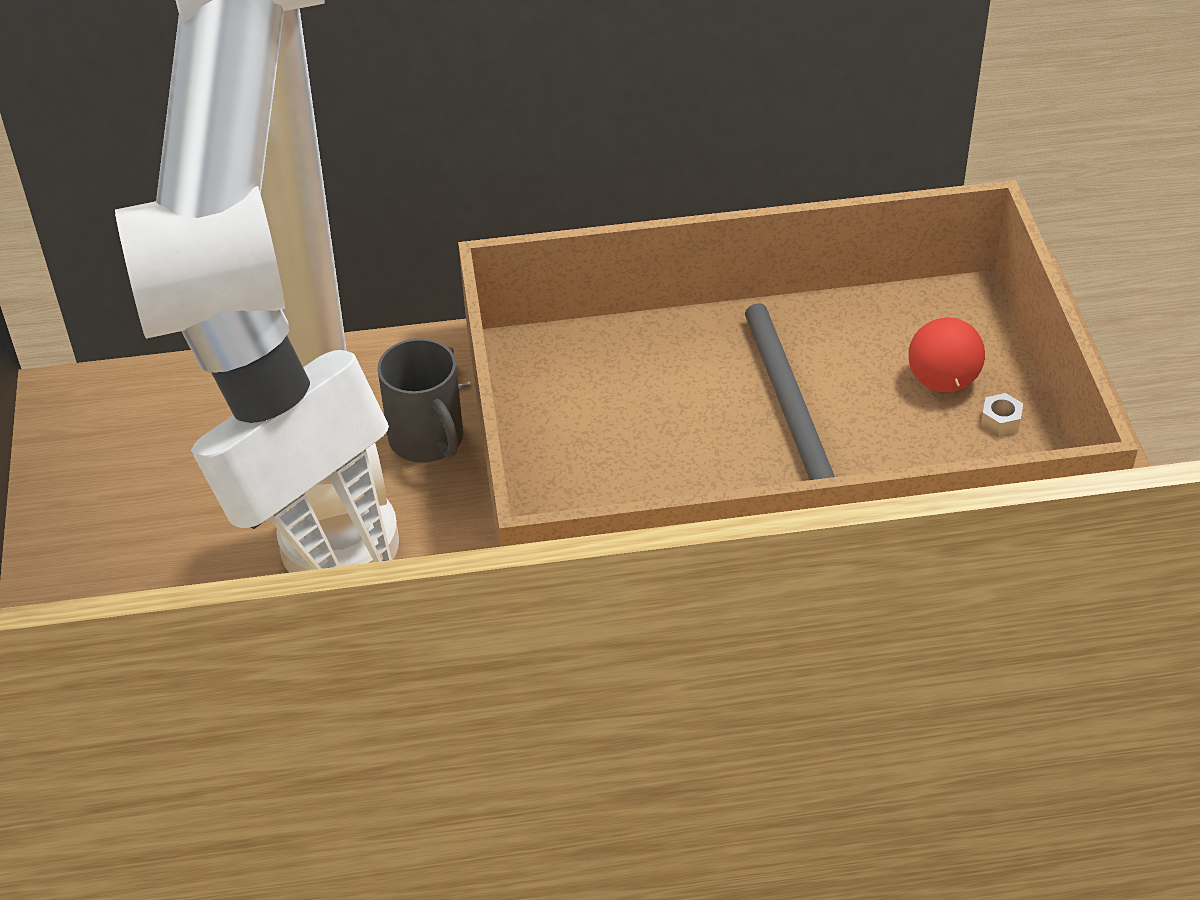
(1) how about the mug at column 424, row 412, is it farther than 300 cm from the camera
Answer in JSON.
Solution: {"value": false}
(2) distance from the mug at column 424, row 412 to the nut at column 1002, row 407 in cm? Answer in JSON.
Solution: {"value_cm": 59}
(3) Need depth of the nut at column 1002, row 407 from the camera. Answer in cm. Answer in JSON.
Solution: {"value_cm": 202}
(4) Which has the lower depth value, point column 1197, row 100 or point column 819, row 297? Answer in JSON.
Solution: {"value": "point column 819, row 297"}
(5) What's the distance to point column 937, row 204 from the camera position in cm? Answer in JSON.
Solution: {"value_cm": 210}
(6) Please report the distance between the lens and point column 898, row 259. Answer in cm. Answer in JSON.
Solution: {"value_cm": 215}
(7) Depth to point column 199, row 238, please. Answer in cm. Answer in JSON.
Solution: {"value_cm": 130}
